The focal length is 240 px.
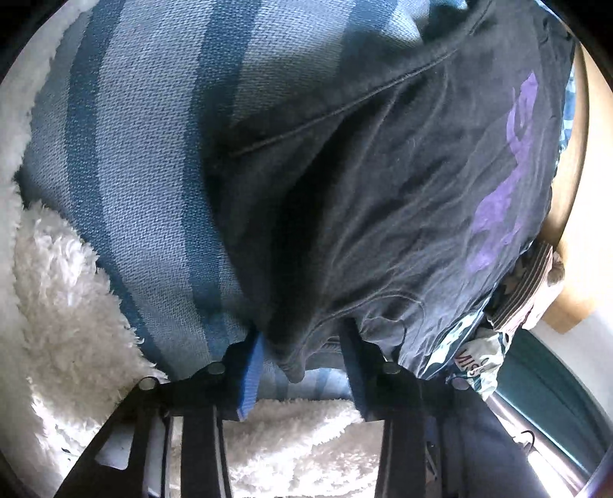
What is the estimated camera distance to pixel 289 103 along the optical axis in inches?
3.57

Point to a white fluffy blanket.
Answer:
(69, 291)

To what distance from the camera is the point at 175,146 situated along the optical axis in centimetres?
6.7

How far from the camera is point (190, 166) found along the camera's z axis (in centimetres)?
9.7
